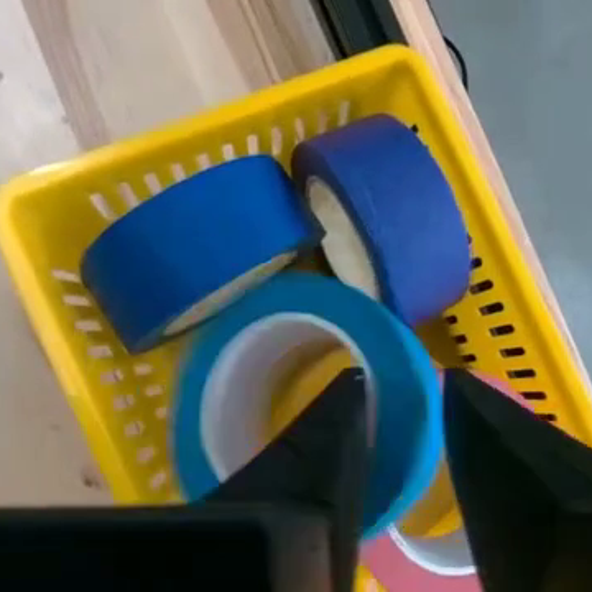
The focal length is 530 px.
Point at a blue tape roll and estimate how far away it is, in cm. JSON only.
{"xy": [209, 237], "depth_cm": 11.9}
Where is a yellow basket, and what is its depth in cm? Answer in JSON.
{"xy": [51, 211], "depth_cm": 12.2}
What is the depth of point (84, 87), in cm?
17.7
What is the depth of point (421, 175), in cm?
13.3
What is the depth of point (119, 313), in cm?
12.4
